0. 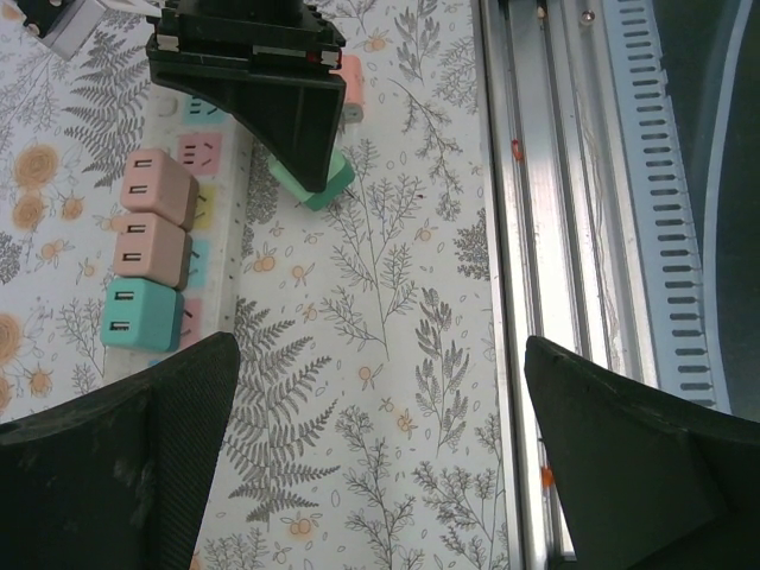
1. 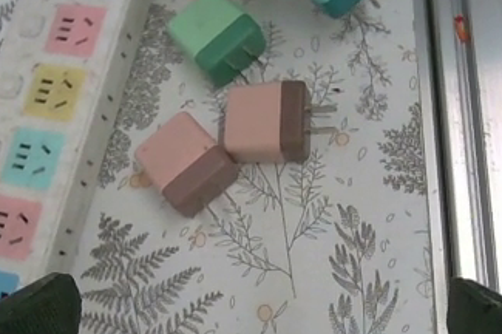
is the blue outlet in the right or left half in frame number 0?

left

